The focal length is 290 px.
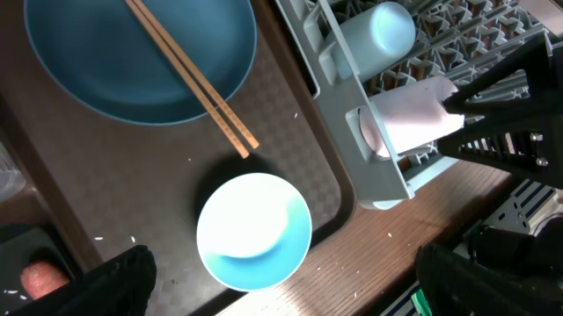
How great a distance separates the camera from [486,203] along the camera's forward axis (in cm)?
47.0

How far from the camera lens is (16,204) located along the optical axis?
0.268m

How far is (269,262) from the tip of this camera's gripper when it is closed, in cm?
24.8

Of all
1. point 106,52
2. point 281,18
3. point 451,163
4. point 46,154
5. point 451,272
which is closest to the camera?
point 451,272

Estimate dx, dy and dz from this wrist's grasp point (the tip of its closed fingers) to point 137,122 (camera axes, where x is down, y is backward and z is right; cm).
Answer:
(-6.8, -17.2, -13.6)

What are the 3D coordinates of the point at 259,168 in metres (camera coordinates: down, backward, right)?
(0.012, -0.347, -0.029)

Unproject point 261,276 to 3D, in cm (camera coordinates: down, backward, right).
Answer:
(12.8, -31.0, -2.3)

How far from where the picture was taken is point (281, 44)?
0.360 meters

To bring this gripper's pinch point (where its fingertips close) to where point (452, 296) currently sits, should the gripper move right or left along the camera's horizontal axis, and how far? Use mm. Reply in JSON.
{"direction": "right", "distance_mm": 45}

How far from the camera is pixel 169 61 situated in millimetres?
318

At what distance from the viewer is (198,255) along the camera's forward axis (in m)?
0.319

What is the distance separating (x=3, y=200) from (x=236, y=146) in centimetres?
22.8

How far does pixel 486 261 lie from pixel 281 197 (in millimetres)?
307

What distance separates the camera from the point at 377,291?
1.295 feet

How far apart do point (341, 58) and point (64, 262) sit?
348mm

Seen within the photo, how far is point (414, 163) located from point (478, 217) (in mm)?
157

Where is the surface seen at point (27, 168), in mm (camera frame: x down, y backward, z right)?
(9, -269, -244)

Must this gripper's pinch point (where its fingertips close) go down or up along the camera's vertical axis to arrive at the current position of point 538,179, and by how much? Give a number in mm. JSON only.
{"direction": "up", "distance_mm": 20}

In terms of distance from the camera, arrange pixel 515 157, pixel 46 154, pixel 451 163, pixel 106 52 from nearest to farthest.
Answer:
pixel 515 157
pixel 46 154
pixel 106 52
pixel 451 163

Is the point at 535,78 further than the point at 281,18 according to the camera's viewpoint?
No

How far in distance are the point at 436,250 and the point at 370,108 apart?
0.227 meters

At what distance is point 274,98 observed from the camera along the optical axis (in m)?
0.357

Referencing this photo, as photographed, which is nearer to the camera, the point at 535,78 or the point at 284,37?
the point at 535,78

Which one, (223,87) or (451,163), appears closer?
(223,87)

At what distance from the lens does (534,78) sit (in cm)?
21.1

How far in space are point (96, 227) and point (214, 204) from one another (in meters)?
0.122

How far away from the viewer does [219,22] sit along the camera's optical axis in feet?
1.079
